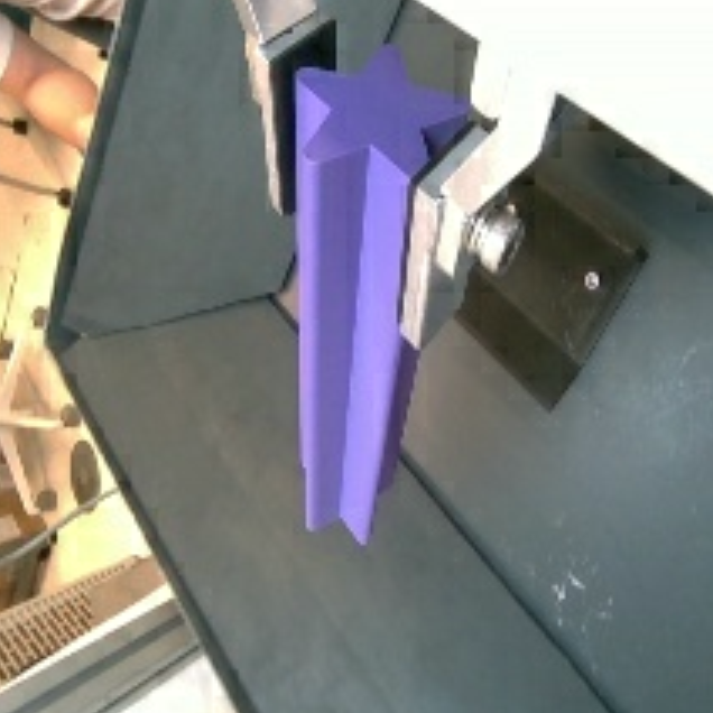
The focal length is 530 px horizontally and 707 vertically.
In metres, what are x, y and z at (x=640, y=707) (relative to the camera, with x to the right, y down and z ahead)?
(0.214, 0.199, 0.404)

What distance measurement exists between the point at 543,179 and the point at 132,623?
456 mm

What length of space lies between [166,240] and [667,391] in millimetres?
462

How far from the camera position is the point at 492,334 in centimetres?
42.0

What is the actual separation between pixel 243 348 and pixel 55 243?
6.867 ft

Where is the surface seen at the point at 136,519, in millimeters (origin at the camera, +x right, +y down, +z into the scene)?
(-209, 116, 491)

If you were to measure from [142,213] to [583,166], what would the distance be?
411 millimetres

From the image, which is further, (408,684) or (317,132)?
(408,684)

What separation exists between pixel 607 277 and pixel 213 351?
0.375 metres

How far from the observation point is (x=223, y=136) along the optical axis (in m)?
0.504

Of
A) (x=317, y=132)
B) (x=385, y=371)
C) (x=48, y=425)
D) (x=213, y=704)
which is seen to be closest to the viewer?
(x=317, y=132)

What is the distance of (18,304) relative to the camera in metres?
2.458

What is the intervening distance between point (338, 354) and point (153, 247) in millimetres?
442

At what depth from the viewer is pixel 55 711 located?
0.394 metres

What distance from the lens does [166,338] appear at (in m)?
0.562

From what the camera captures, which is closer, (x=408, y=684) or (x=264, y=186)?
(x=408, y=684)

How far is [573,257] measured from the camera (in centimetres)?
40.7

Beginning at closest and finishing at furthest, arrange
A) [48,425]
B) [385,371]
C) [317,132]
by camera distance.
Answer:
[317,132]
[385,371]
[48,425]

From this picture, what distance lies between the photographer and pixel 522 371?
404 mm

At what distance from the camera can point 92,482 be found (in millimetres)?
2158

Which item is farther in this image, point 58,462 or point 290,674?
point 58,462

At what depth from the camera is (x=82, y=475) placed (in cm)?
219.6

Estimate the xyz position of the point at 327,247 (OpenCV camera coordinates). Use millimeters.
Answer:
(-7, -20, 129)
